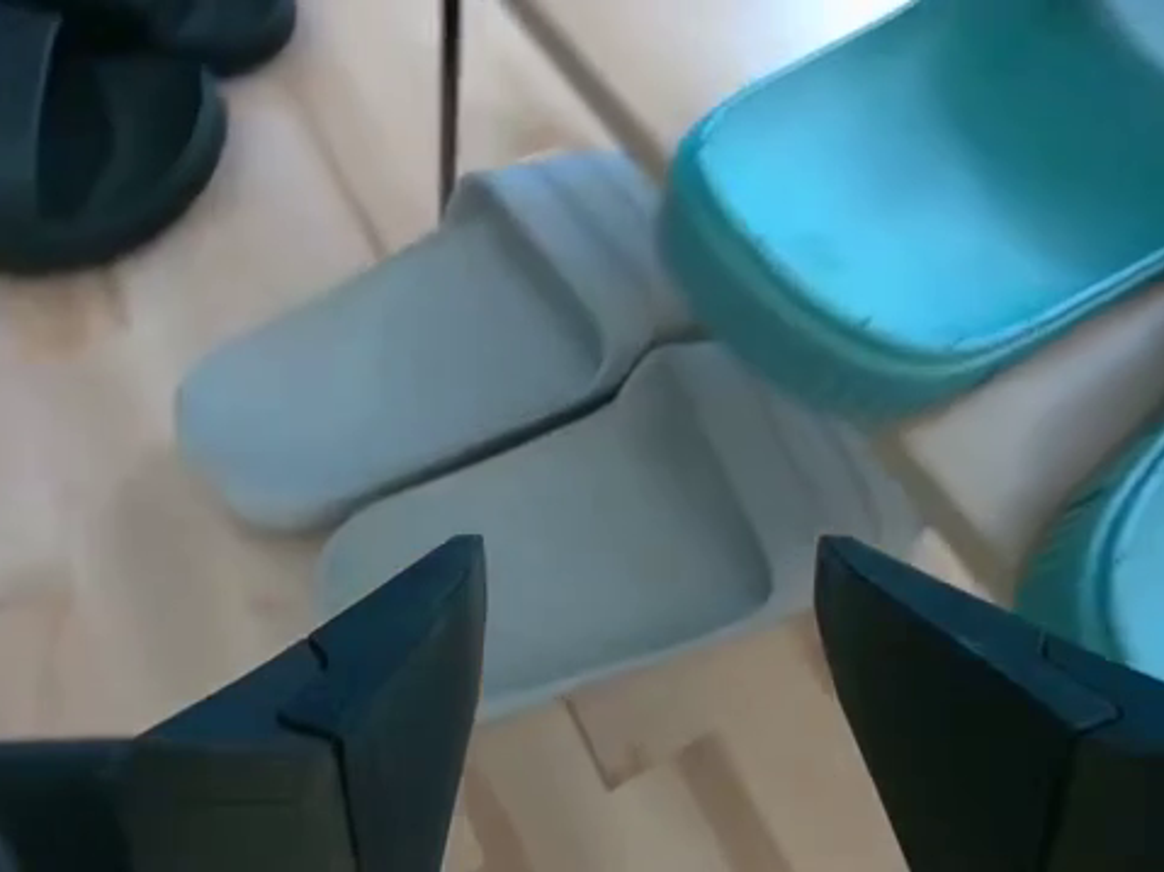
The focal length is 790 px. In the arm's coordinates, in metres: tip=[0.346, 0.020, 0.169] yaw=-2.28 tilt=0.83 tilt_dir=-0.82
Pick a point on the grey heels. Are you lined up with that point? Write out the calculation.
Grey heels: pixel (479, 416)
Spot straight below the gripper: (568, 731)
Offset right in the image ~ -0.035 m
Offset up in the image ~ 0.103 m
Image right, in the arm's axes = (cos(yaw), sin(yaw)) = (cos(-2.28), sin(-2.28)) = (-0.651, -0.759)
Image up, in the arm's axes = (-sin(yaw), cos(yaw)) = (0.759, -0.651)
Move = offset right * image right + offset up * image up = -0.035 * (-0.651, -0.759) + 0.103 * (0.759, -0.651) = (0.101, -0.040) m
Goal = tip + move = (0.346, 0.020) + (0.101, -0.040) = (0.447, -0.020) m
Distance to move = sqrt(0.101**2 + (-0.040)**2) = 0.109 m
Lined up (within 0.02 m)? 0.109 >= 0.02, so no
